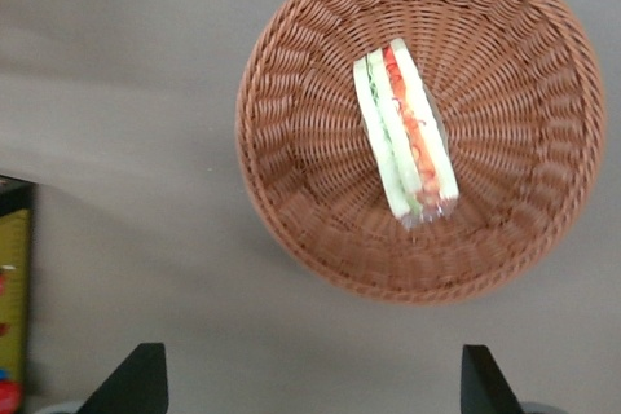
Panning which way, left or right, would bring the sandwich through the centre of the view before it exits?
Right.
Dragging the sandwich to the left in the image: toward the centre or away from the centre?
Toward the centre.
